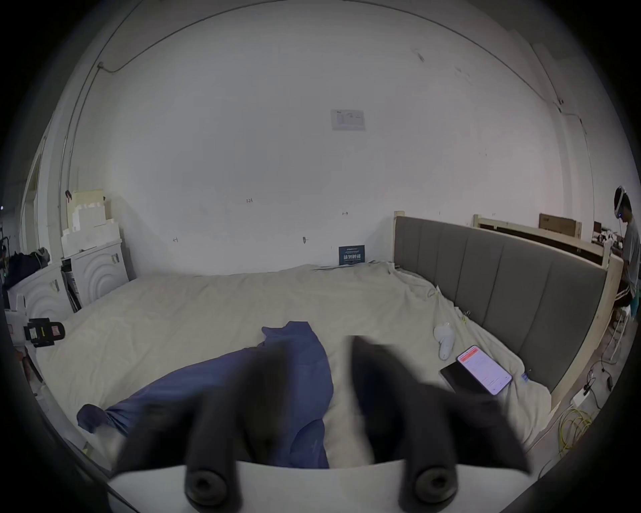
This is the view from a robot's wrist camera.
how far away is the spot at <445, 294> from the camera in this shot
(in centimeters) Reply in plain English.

Measured from the camera, the spot at <445, 294> is 63 cm away.

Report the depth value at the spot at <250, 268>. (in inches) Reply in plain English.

In this image, the depth of the spot at <250, 268> is roughly 49 in.

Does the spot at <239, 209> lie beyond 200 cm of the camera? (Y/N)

N

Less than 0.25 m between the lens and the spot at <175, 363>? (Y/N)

N

